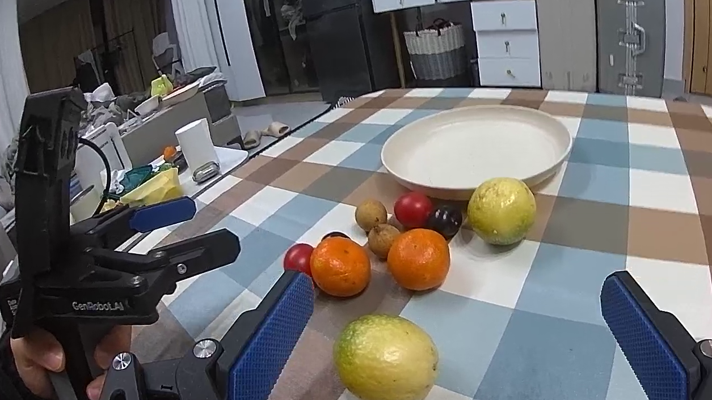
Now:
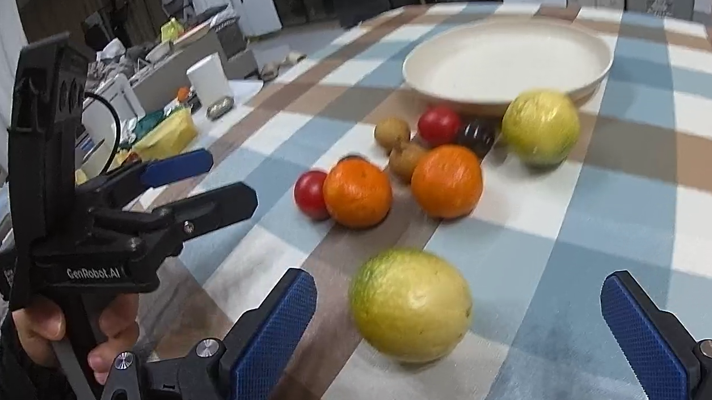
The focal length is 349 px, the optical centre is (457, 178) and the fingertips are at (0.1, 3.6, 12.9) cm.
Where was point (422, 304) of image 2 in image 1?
[395, 357]
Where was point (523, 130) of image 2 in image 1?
[485, 214]
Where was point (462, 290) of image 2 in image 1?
[430, 349]
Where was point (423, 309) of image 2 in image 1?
[397, 361]
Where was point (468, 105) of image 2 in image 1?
[439, 190]
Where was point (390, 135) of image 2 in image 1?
[369, 216]
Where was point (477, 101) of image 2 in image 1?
[447, 187]
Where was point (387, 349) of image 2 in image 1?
[366, 396]
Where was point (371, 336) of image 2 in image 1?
[352, 385]
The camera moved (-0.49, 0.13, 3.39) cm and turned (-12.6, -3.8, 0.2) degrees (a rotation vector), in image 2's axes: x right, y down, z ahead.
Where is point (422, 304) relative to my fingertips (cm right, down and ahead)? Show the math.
Match in image 1: (395, 357)
Lens distortion: too large to triangulate
Depth ≈ 13.0 cm
Right of the camera ≈ -1.4 cm
Down from the camera ≈ 4.9 cm
Offset = (right, down, depth) - fingertips = (-1.4, 4.9, 13.0) - (0.1, 3.6, 12.9) = (-1.5, 1.3, 0.1) cm
If I closed now, would that point be between the fingertips? maybe
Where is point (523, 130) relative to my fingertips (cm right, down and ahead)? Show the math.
Match in image 1: (485, 214)
Lens distortion: too large to triangulate
Depth ≈ 21.5 cm
Right of the camera = (x - centre x) · depth / focal length = (523 - 457) · 21.5 / 349 = 4.1 cm
Down from the camera = (y - centre y) · depth / focal length = (130 - 178) · 21.5 / 349 = -3.0 cm
Offset = (right, down, depth) - fingertips = (4.1, -3.0, 21.5) - (0.1, 3.6, 12.9) = (4.0, -6.6, 8.6) cm
If I closed now, would that point be between the fingertips? no
